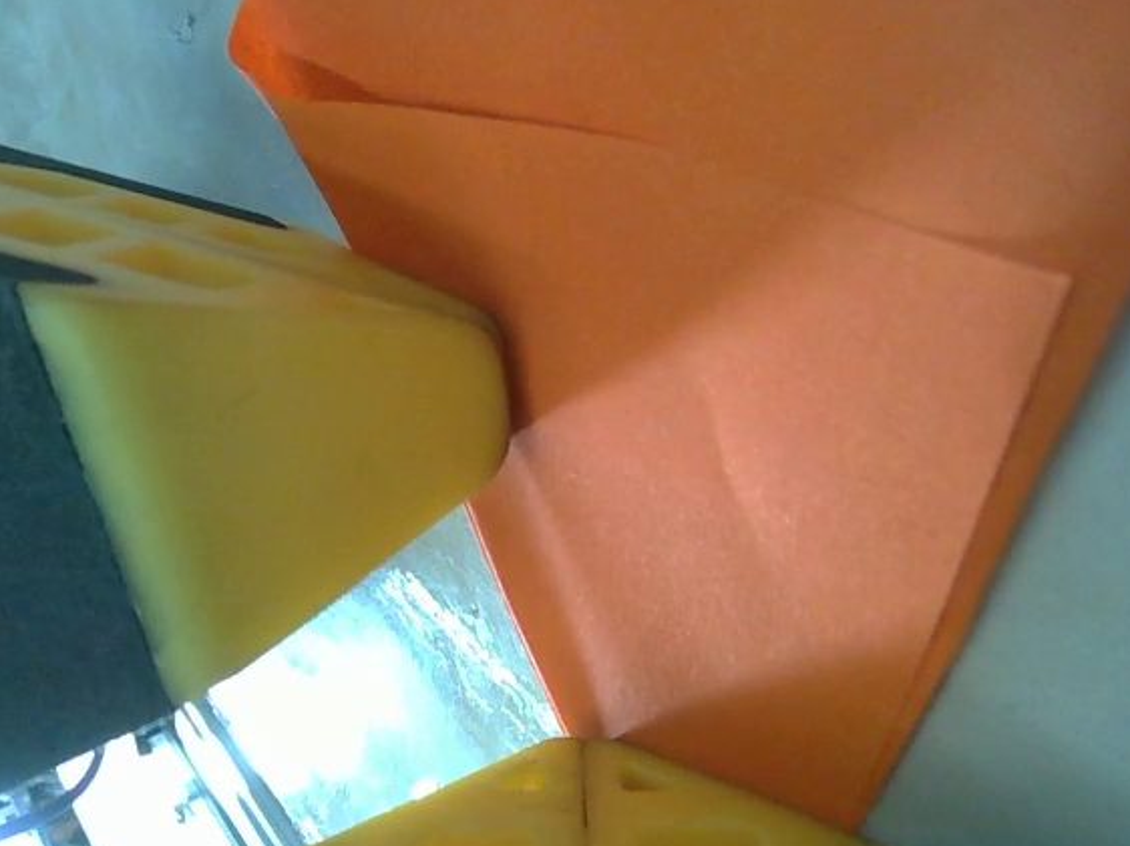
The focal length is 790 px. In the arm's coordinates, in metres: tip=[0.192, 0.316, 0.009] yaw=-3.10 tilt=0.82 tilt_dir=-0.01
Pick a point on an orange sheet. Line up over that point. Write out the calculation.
Orange sheet: at (748, 513)
Where the gripper would land: (594, 772)
Error right in the picture: about 0.019 m
Error up in the picture: about 0.040 m
Picture right, in the arm's axes = (cos(yaw), sin(yaw)) = (cos(-3.10), sin(-3.10)) = (-0.999, -0.042)
Picture up, in the arm's axes = (-sin(yaw), cos(yaw)) = (0.042, -0.999)
Move = error right * picture right + error up * picture up = 0.019 * (-0.999, -0.042) + 0.040 * (0.042, -0.999) = (-0.017, -0.041) m
Goal = tip + move = (0.192, 0.316) + (-0.017, -0.041) = (0.175, 0.275) m
Length of the move = sqrt((-0.017)^2 + (-0.041)^2) = 0.044 m
Lined up before the move (within 0.02 m)? 0.044 >= 0.02, so no
